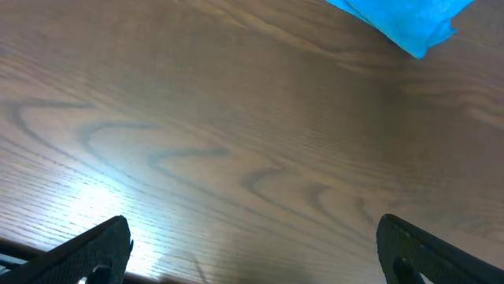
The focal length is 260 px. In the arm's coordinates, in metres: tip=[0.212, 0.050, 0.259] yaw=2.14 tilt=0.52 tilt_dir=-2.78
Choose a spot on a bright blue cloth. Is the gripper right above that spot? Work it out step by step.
Bright blue cloth: at (398, 18)
Spot straight below the gripper: (228, 181)
Offset right in the picture ≈ 0.236 m
Offset up in the picture ≈ 0.231 m
Picture right, in the arm's axes = (cos(yaw), sin(yaw)) = (cos(2.14), sin(2.14)) = (-0.539, 0.842)
Picture up, in the arm's axes = (-sin(yaw), cos(yaw)) = (-0.842, -0.539)
Move = offset right * picture right + offset up * picture up = 0.236 * (-0.539, 0.842) + 0.231 * (-0.842, -0.539) = (-0.322, 0.074) m
New position = tip + move = (0.212, 0.050) + (-0.322, 0.074) = (-0.110, 0.124) m
Distance to move = sqrt((-0.322)^2 + 0.074^2) = 0.330 m
Lined up (within 0.02 m)? 0.330 >= 0.02, so no
